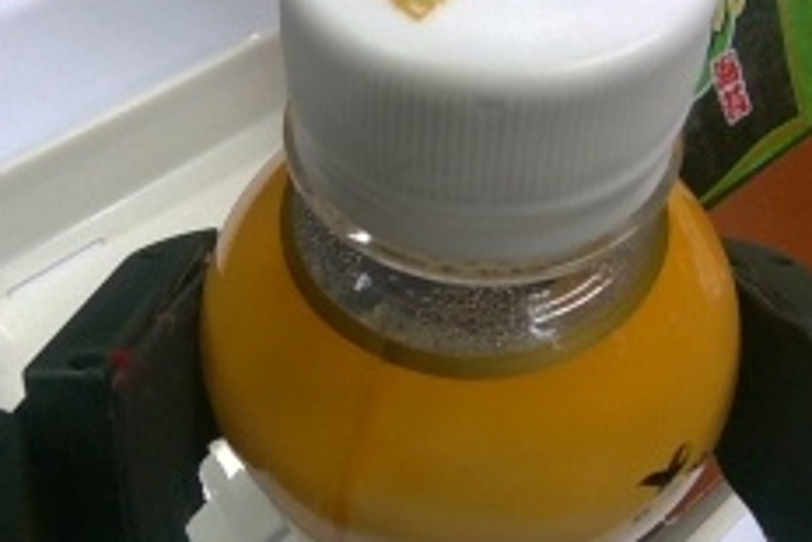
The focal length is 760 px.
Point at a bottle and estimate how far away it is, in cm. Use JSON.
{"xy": [470, 330], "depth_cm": 6.8}
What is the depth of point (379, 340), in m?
0.071
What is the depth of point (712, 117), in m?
0.224
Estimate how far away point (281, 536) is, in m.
0.203
